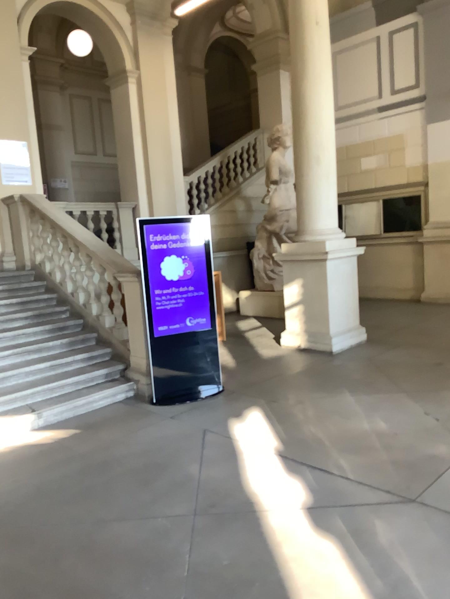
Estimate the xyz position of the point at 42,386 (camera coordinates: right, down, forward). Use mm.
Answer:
(-1796, 922, 4840)

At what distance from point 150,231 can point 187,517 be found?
287cm

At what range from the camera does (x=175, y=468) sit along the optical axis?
11.0 ft

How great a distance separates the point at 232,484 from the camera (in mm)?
3084

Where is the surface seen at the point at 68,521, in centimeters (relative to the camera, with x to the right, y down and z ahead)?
(-89, 131, 280)

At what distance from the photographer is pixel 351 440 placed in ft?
11.8

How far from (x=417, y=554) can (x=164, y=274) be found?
3284mm

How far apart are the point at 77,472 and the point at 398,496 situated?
2.10 meters

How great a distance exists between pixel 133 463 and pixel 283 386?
195 centimetres

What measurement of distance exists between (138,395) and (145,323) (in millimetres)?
742

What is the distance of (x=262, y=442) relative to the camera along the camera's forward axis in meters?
3.68

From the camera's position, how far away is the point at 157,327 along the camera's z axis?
15.9ft

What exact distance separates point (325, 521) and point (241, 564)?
0.55 m

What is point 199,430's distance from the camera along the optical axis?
4.00 metres

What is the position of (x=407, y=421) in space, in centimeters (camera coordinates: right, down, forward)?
(146, 102, 389)

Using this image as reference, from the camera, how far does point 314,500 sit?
2.83 metres

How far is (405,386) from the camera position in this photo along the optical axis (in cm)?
469

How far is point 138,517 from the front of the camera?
2.79 metres
